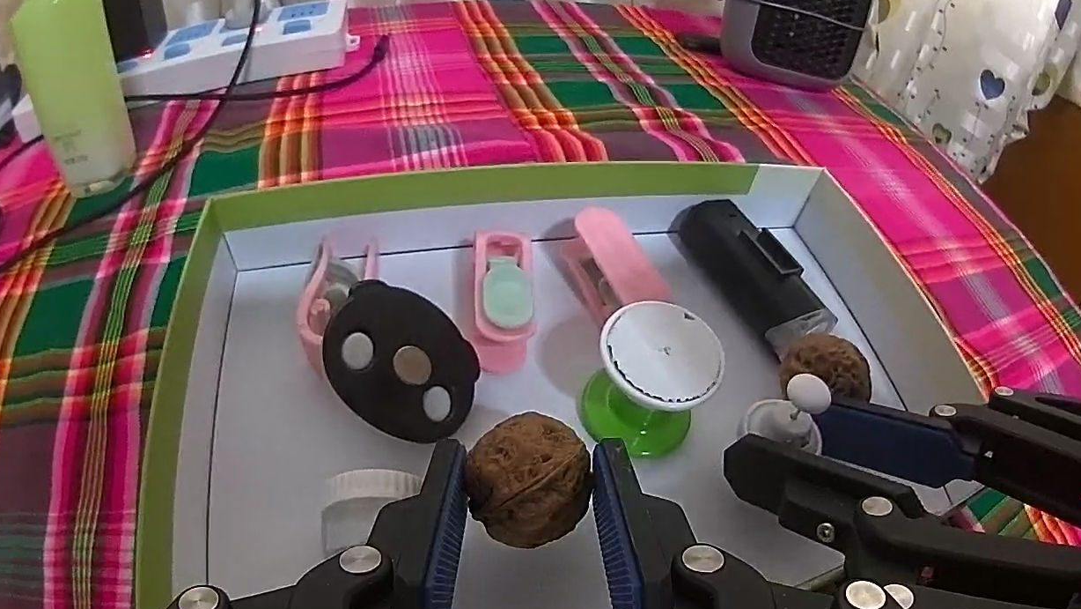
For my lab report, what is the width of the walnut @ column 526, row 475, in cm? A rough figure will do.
around 3 cm
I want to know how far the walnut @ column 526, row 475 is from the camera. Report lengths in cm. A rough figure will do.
around 11 cm
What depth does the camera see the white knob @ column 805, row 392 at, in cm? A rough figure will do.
around 12 cm
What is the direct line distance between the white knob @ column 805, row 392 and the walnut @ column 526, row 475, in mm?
around 74 mm
